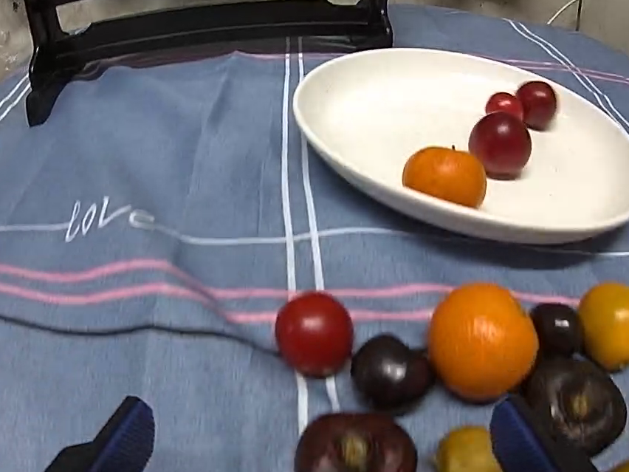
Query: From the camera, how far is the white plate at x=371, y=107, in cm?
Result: about 32.8 cm
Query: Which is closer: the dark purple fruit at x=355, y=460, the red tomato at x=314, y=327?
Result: the dark purple fruit
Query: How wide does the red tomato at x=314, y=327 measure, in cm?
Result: about 3.0 cm
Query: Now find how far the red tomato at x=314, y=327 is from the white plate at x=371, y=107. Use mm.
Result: about 218 mm
